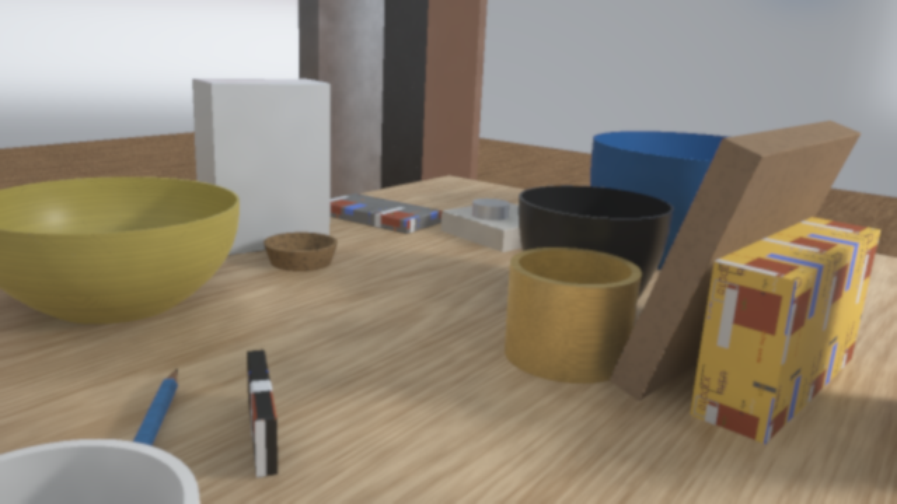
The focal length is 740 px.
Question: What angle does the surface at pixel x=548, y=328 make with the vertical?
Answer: 1 deg

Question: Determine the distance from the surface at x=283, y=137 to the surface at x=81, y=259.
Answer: 8.0 inches

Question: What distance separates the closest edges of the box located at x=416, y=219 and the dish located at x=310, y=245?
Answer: 3.4 inches

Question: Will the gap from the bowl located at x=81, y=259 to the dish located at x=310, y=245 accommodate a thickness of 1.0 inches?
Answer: Yes

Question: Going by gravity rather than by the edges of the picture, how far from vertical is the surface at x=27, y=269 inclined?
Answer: 15 deg

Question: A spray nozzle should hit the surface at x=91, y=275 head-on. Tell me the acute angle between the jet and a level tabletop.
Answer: 18 deg

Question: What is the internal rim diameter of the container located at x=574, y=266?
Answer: 2.2 inches

